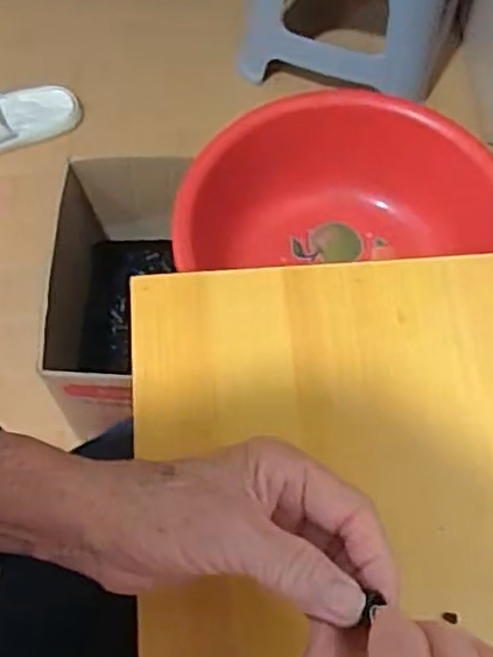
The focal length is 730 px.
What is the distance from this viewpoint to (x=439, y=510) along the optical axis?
0.399 meters

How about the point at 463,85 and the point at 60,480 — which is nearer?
the point at 60,480

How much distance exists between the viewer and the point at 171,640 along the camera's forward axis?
358 mm

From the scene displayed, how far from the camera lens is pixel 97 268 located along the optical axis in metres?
0.918

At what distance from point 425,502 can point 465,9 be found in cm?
98.2

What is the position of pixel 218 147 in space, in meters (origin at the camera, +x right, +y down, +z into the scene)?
(-0.031, -0.199, 0.814)

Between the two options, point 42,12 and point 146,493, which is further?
point 42,12

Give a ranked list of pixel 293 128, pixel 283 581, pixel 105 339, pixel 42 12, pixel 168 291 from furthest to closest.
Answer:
pixel 42 12 > pixel 105 339 > pixel 293 128 > pixel 168 291 > pixel 283 581

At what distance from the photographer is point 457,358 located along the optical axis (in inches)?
16.77

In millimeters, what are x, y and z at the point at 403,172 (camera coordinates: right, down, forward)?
(176, -173, 826)

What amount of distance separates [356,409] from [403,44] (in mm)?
888

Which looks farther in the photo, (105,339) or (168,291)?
(105,339)

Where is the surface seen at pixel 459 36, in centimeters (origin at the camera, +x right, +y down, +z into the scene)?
(33.9, -46.3, 118.2)

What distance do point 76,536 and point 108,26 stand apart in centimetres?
115.5

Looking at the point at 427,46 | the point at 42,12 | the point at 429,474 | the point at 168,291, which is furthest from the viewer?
the point at 42,12

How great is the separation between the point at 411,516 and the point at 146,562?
173 mm

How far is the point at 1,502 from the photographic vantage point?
12.08 inches

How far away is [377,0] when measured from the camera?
1238 mm

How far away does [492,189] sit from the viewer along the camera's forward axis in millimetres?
815

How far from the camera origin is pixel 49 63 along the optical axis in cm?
126.2

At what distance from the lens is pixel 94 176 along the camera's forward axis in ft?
2.865

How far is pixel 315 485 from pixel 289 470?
12mm

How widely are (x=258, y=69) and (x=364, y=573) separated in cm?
104.0
